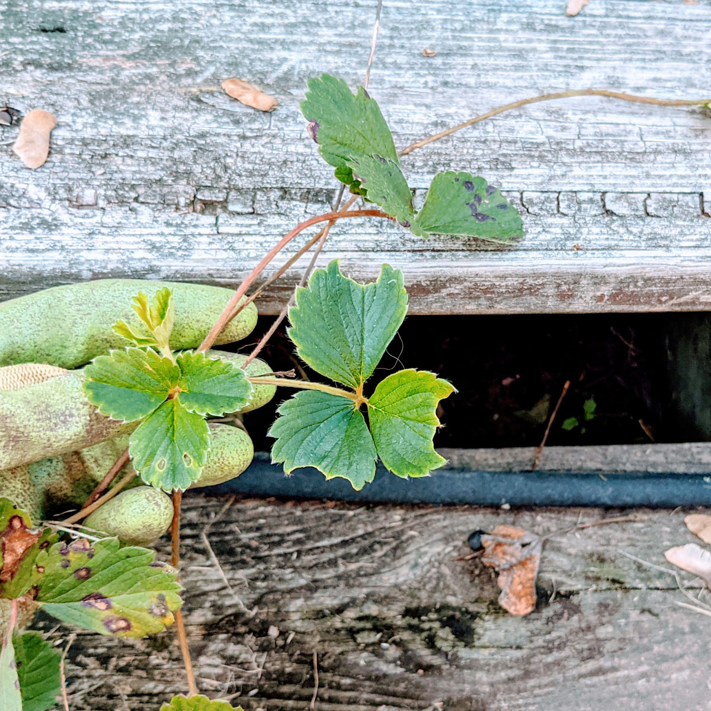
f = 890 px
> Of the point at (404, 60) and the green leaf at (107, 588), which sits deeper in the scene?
The point at (404, 60) is further away.
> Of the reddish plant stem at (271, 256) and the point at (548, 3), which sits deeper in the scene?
The point at (548, 3) is further away.
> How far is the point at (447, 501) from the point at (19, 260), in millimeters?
Best guess: 177 millimeters.
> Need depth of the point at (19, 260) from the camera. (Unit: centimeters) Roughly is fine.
Depth: 29 centimeters.
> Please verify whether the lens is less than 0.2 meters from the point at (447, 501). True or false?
False.
